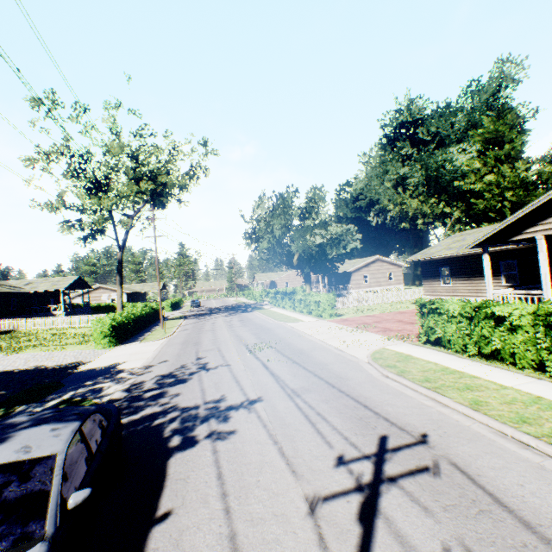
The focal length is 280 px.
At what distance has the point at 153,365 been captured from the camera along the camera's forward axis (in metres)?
13.5

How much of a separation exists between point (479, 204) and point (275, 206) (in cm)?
3277

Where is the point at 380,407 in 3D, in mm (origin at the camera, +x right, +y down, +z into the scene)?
(2741, 3440, 7219)

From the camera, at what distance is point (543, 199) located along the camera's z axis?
11219 millimetres

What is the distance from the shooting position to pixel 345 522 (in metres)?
3.93

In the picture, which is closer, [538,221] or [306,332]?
[538,221]

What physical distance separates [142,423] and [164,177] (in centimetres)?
2627

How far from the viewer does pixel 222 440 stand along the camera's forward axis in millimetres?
6336

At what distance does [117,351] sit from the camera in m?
17.8

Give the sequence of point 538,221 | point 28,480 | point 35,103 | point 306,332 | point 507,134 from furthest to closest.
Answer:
1. point 507,134
2. point 35,103
3. point 306,332
4. point 538,221
5. point 28,480

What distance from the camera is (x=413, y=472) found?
4785 mm

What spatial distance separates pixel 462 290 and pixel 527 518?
20.9 meters

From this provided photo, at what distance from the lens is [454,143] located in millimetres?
55625

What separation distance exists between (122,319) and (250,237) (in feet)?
55.9

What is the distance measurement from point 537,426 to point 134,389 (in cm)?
1163

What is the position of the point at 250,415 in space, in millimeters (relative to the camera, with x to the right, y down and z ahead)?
(-685, 3752, 7434)

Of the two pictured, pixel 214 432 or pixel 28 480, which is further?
pixel 214 432

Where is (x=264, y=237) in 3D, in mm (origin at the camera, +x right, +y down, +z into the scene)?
(-1157, -3813, 27422)

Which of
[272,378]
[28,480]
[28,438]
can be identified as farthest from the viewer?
[272,378]

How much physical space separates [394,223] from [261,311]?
1392 inches

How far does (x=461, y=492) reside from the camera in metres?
4.27

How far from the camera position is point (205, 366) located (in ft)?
41.2
